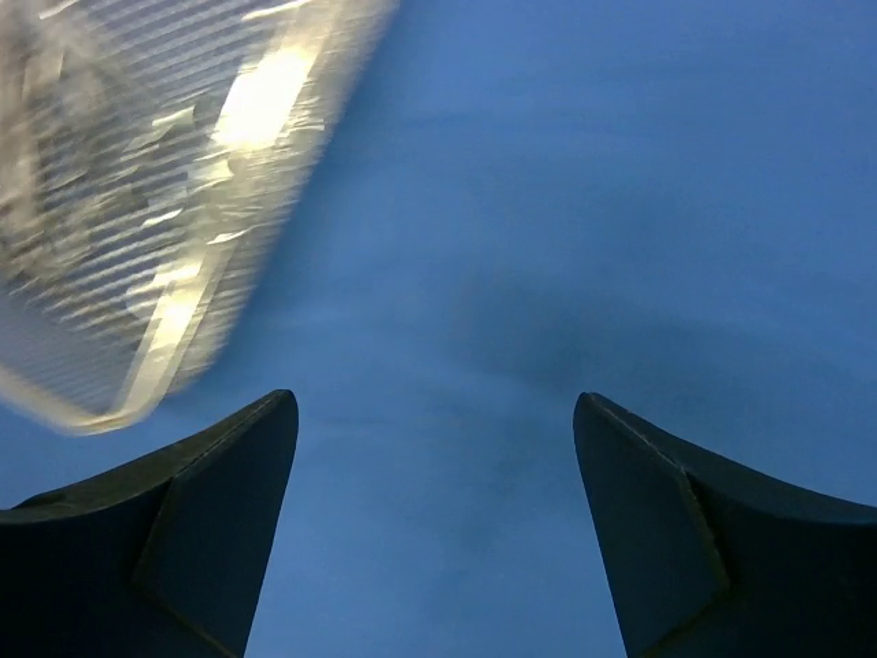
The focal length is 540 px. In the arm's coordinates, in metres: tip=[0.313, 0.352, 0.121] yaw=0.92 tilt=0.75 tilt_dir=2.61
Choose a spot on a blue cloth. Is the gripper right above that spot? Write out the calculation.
Blue cloth: pixel (613, 198)
Going straight down, the gripper lands at: (452, 337)
Error right in the image ≈ 0.073 m
Error up in the image ≈ 0.067 m
Image right, in the arm's axes = (cos(yaw), sin(yaw)) = (cos(0.92), sin(0.92)) = (0.606, 0.796)
Image up, in the arm's axes = (-sin(yaw), cos(yaw)) = (-0.796, 0.606)
Move = error right × image right + error up × image up = 0.073 × (0.606, 0.796) + 0.067 × (-0.796, 0.606) = (-0.009, 0.099) m
New position = tip + move = (0.313, 0.352) + (-0.009, 0.099) = (0.304, 0.451) m
Distance to move = √((-0.009)² + 0.099²) = 0.099 m
Lined up (within 0.02 m)? 0.099 ≥ 0.02, so no
